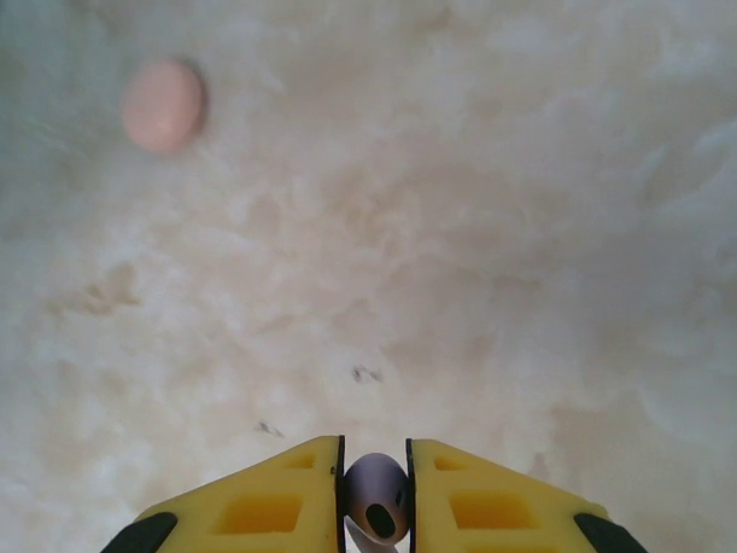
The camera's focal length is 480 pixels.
Pixel (504,385) or pixel (525,540), which one's closer? Answer: Pixel (525,540)
What is the distance between the camera and pixel (284,457)? Answer: 8.1 cm
Is distance camera to pixel (272,494) smaller than 11 cm? Answer: Yes
